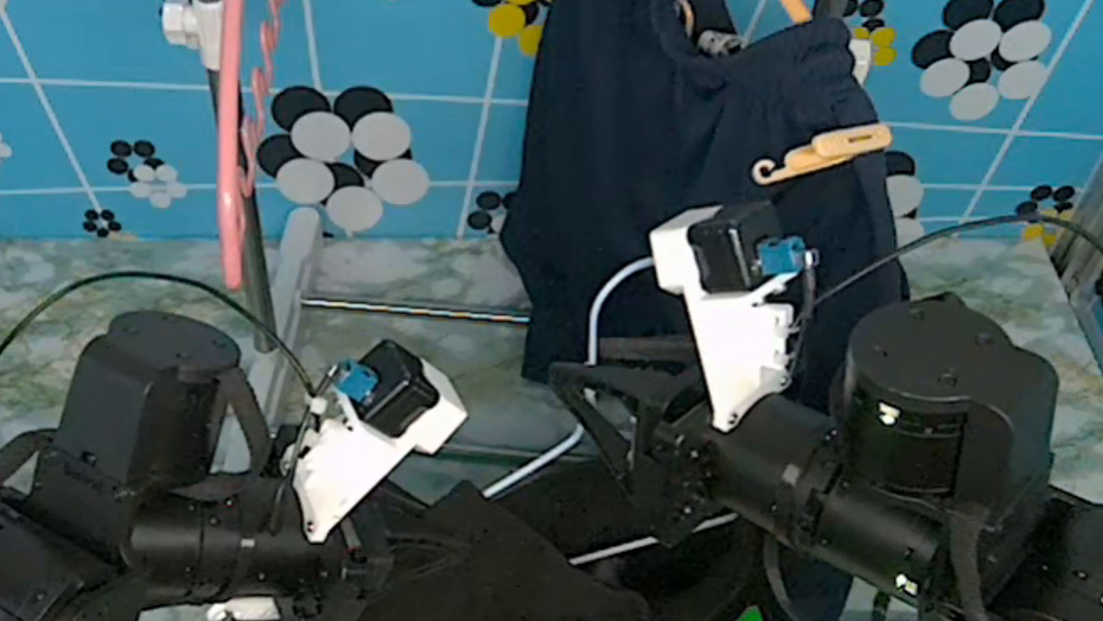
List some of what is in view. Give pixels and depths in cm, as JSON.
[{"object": "pink plastic hanger", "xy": [231, 198], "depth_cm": 70.9}, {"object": "white metal clothes rack", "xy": [277, 242], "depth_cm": 119.1}]
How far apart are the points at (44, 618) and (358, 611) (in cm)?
16.2
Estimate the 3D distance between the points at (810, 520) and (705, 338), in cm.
8.7
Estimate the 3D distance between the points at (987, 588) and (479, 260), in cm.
79.3
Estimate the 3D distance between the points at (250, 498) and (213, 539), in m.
0.026
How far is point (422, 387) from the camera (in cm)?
54.8
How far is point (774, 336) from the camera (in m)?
0.524
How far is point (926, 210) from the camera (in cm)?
121.6
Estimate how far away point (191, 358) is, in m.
0.516
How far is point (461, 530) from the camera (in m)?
0.634
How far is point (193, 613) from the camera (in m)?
0.592
